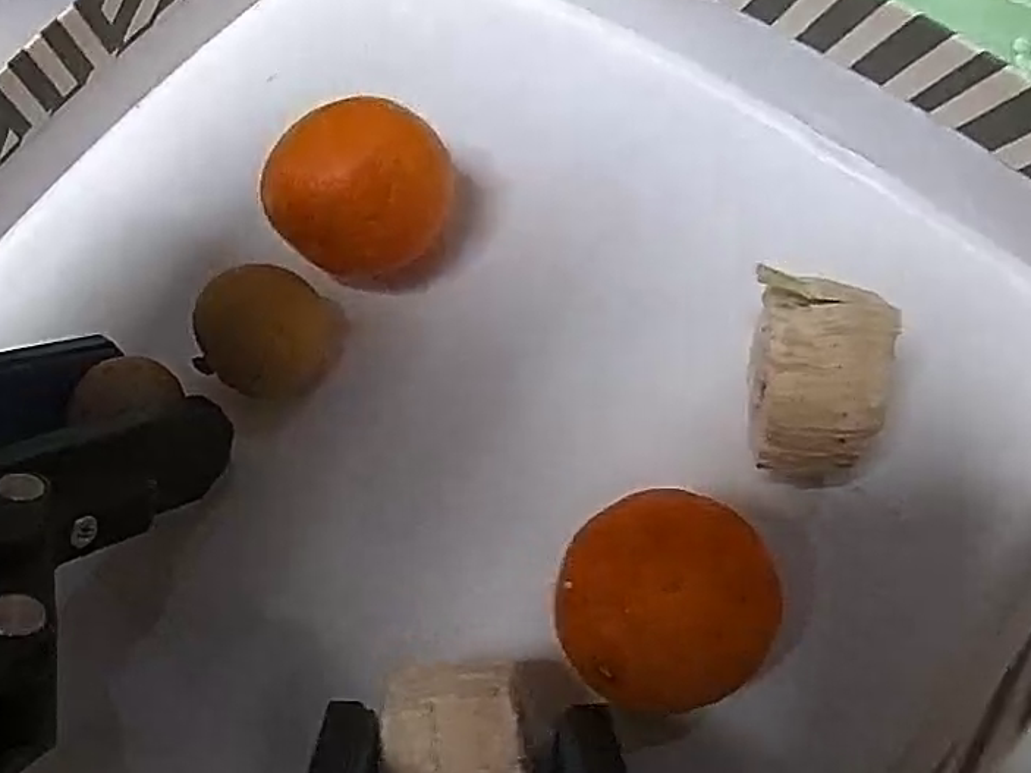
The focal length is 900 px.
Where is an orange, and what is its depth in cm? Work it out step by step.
Location: (665, 590)
Edges: (555, 600), (782, 600)
Apparent span = 782 - 555 = 227 px
Actual span ~ 3.1 cm
Distance from the camera = focal length * actual span / apparent span = 900 * 3.1 / 227 = 12.3 cm
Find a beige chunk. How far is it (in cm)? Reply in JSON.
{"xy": [452, 722], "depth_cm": 10.9}
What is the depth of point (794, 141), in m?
0.156
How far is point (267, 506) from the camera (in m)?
0.157
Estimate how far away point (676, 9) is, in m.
0.159
